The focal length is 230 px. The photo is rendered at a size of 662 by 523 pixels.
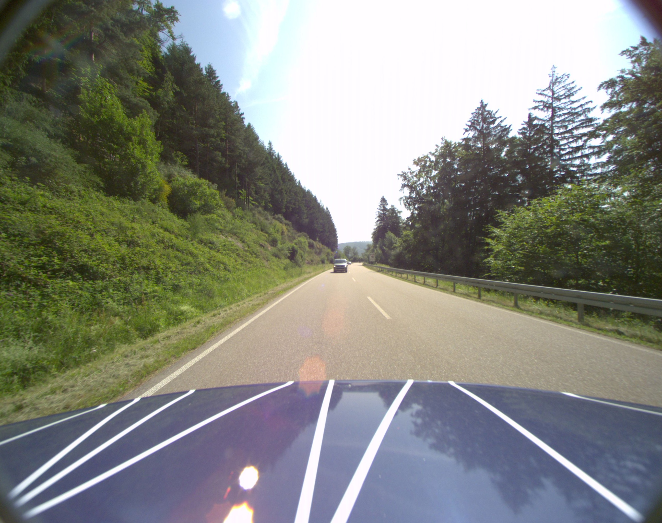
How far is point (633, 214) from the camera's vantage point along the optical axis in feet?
33.6

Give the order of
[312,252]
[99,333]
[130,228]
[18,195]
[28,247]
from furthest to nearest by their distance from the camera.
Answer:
[312,252] > [130,228] > [18,195] > [28,247] > [99,333]

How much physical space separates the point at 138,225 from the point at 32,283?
6.63 metres

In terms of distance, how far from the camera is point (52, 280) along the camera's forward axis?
6010 mm

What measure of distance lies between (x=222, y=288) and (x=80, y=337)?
683 cm

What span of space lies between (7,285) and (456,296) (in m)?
14.1

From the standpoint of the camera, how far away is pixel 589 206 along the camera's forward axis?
35.2 ft

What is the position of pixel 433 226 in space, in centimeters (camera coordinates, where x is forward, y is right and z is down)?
(4559, 1987, -738)

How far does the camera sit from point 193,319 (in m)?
7.71

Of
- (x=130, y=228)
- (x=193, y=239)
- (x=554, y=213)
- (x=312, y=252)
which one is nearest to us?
(x=130, y=228)

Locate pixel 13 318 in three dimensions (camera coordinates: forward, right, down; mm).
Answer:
(4619, -6340, 1073)

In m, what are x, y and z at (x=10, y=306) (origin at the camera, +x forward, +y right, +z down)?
(4.74, -6.57, 0.86)

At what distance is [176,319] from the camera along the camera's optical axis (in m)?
7.30

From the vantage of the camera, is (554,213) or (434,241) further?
(434,241)

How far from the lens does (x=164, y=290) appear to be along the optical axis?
27.9 feet

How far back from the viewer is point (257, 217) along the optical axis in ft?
134

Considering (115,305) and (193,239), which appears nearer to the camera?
(115,305)

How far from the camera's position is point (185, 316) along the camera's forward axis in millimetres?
7642

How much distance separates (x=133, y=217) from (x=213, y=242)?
210 inches

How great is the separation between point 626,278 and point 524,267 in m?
3.58

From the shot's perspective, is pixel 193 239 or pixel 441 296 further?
pixel 193 239

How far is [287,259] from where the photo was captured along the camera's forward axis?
33348mm

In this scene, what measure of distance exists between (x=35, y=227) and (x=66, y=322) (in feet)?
13.0
